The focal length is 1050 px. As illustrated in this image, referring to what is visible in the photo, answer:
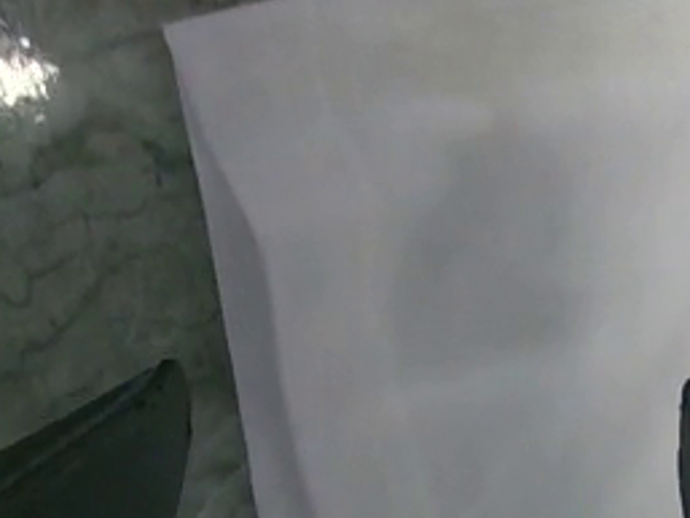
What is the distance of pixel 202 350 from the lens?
183 millimetres

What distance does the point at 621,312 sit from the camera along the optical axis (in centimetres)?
19.7

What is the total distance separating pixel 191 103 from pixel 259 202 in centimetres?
1.9

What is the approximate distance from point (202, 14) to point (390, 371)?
6.9 centimetres

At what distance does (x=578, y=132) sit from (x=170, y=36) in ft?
0.238

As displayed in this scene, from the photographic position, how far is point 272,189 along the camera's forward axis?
0.590ft

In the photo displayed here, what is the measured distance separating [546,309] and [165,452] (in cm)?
8.1

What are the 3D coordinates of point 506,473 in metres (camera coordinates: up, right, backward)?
(-0.041, 0.031, -0.199)

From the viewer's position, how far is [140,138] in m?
0.175

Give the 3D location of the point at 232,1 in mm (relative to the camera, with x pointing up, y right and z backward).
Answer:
(41, -18, -173)

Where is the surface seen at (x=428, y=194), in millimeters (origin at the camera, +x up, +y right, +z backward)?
(11, 15, -185)

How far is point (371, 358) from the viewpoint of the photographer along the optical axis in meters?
0.189

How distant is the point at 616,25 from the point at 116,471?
11.7 cm

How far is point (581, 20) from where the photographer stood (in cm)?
18.4

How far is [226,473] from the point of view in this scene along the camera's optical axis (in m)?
0.188

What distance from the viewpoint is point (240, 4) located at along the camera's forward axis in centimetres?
17.3

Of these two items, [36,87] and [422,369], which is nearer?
[36,87]

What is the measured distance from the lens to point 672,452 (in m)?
0.205

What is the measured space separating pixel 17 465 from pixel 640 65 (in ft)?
0.424
